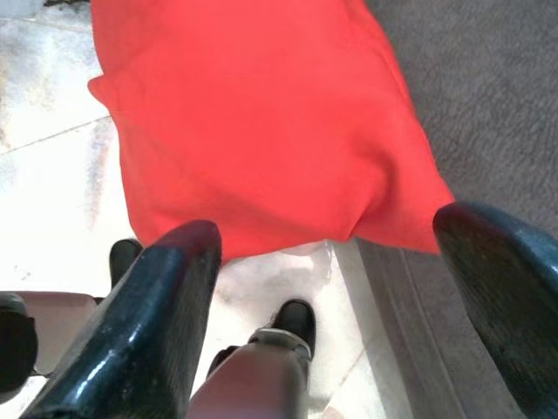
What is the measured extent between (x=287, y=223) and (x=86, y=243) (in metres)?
0.62

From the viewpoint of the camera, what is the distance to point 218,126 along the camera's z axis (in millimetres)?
203

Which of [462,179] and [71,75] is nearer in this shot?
[462,179]

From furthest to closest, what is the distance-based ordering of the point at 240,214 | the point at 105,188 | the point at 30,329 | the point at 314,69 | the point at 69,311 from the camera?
the point at 105,188
the point at 69,311
the point at 30,329
the point at 240,214
the point at 314,69

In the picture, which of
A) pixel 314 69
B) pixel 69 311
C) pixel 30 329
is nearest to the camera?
pixel 314 69

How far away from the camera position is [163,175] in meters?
0.25

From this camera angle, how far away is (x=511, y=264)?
0.228ft

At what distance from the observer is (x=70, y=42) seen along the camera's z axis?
694 mm

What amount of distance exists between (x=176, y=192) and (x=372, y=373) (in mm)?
548

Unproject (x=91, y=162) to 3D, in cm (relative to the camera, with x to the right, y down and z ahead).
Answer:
(-37.3, -9.4, 68.5)

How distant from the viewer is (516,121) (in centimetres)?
20.2

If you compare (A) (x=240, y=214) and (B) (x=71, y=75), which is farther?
(B) (x=71, y=75)

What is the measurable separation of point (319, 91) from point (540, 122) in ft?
0.43

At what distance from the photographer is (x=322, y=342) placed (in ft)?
2.10

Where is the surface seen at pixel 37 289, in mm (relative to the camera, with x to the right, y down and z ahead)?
(-484, 157, 688)

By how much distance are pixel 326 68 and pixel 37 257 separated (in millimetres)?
735

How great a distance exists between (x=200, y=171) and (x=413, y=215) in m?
0.13

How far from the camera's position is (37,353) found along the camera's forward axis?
33.2 centimetres

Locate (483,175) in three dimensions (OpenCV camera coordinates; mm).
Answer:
(123, -21, 208)

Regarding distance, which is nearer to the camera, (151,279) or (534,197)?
(151,279)

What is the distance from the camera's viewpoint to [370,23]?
0.22m

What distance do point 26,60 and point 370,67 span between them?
2.593ft

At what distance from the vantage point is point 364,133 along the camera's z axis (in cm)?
18.4
